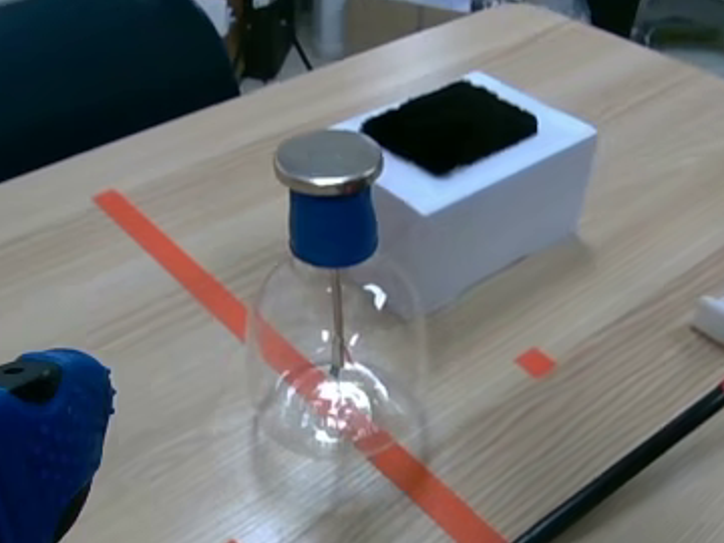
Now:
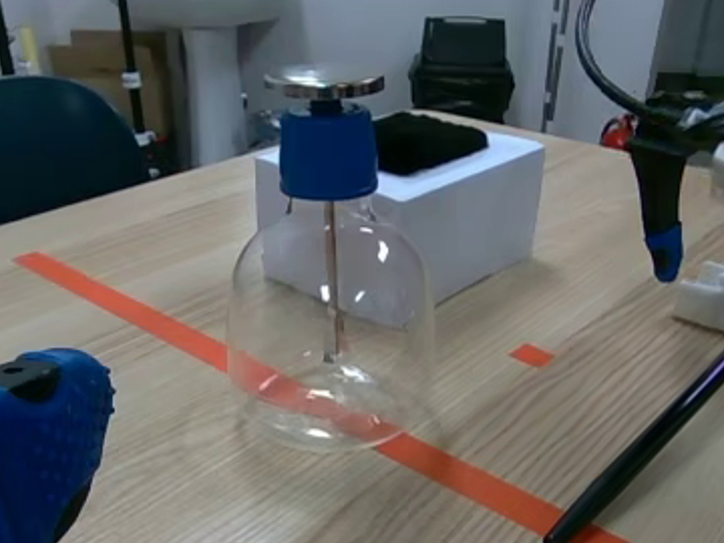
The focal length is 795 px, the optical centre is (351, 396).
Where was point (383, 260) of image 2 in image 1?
[379, 308]
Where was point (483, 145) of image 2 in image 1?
[532, 131]
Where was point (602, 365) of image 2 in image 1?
[599, 380]
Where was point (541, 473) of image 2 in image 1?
[502, 499]
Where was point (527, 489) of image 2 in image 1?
[483, 516]
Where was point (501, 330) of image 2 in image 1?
[517, 329]
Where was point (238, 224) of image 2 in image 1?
hidden
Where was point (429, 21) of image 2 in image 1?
out of view
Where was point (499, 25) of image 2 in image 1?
out of view
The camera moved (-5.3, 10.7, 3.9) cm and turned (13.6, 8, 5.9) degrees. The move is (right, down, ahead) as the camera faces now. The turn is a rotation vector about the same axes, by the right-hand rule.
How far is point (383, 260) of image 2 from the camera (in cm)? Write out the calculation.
In image 1: (379, 308)
Lens distortion: small
Without the rotation = (379, 308) rotated by (-13.6, -8, -5.9) degrees = (268, 501)
Parallax in y = 501 − 260 = 241 px
Pixels from centre = 501 − 396 = 105 px
Depth = (focal length × move down − pixels from centre × move ahead) ÷ parallax = (795 × 10.7 − 105 × 3.9) ÷ 241 = (8506.5 − 409.5) ÷ 241 = 8097 ÷ 241 = 33.6 cm
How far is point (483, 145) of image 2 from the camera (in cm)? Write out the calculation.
In image 1: (532, 131)
Lens distortion: small
Without the rotation = (532, 131) rotated by (-13.6, -8, -5.9) degrees = (395, 321)
Parallax in y = 321 − 145 = 176 px
Pixels from centre = 321 − 396 = -75 px
Depth = (focal length × move down − pixels from centre × move ahead) ÷ parallax = (795 × 10.7 − (-75) × 3.9) ÷ 176 = (8506.5 − (-292.5)) ÷ 176 = 8799 ÷ 176 = 50.0 cm
